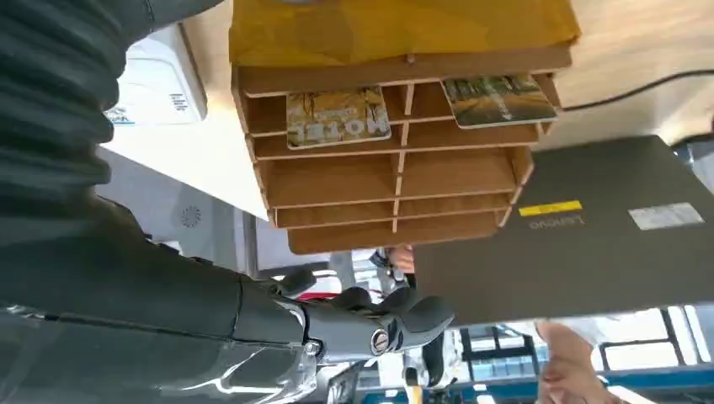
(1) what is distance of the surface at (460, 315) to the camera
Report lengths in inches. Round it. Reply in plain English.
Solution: Approximately 16 in.
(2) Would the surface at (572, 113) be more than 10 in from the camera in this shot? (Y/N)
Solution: Y
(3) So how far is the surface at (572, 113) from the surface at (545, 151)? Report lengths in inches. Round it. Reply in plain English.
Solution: Approximately 4 in.
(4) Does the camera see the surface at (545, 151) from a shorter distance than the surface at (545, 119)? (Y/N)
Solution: N
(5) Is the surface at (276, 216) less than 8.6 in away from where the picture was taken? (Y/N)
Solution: N
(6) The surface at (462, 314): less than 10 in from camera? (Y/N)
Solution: N
